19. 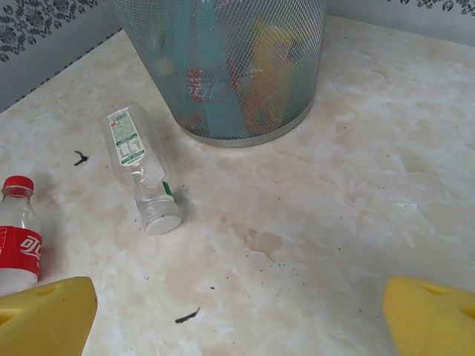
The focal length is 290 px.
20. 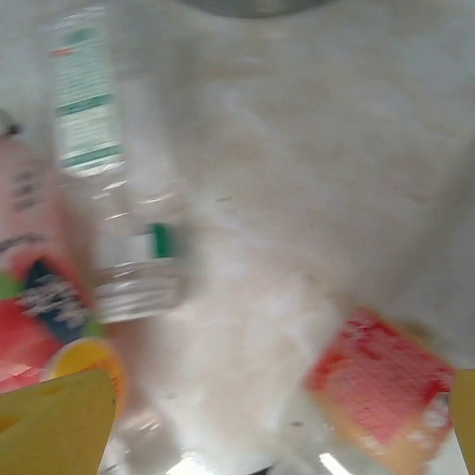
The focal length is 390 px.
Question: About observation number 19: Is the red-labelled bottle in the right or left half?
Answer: left

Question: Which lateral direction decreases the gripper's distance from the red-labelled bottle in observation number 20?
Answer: right

